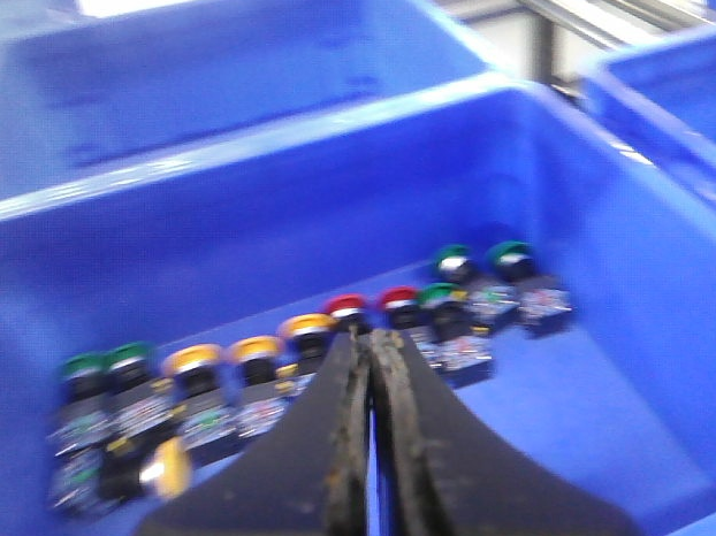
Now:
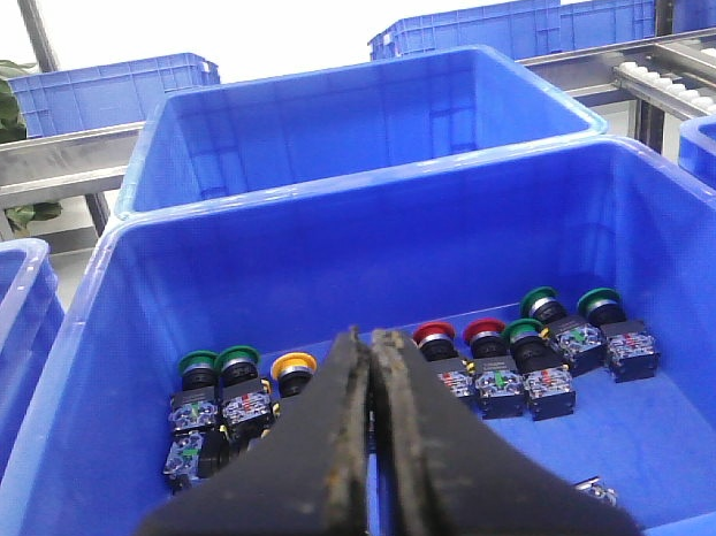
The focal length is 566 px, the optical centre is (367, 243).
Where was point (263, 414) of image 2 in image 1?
[166, 420]
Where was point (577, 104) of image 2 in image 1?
[477, 38]
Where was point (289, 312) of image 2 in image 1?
[183, 299]
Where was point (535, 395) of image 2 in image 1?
[456, 365]
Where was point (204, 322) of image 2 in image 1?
[82, 323]
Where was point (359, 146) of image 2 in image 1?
[248, 88]
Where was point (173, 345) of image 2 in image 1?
[50, 352]
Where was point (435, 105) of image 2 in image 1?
[325, 35]
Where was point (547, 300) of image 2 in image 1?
[461, 261]
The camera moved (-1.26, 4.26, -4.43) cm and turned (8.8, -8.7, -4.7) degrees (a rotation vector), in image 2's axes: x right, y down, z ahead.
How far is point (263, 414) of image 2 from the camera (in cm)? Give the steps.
Same point in image 1: (166, 420)
Lens distortion: small
Corrected for the turn = (166, 420) rotated by (-8.8, 8.7, 4.7) degrees = (232, 496)
Disparity in y = 496 − 414 = 82 px
Pixels from centre = 496 − 243 = 253 px
Depth = (focal length × move down − pixels from centre × move ahead) ÷ disparity = (566 × 4.26 − 253 × (-4.43)) ÷ 82 = (2411.16 − (-1120.79)) ÷ 82 = 3531.95 ÷ 82 = 43.1 cm
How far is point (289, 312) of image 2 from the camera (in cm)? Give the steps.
Same point in image 1: (183, 299)
Lens distortion: small
Corrected for the turn = (183, 299) rotated by (-8.8, 8.7, 4.7) degrees = (264, 373)
Disparity in y = 373 − 312 = 61 px
Pixels from centre = 373 − 243 = 130 px
Depth = (focal length × move down − pixels from centre × move ahead) ÷ disparity = (566 × 4.26 − 130 × (-4.43)) ÷ 61 = (2411.16 − (-575.9)) ÷ 61 = 2987.06 ÷ 61 = 49.0 cm
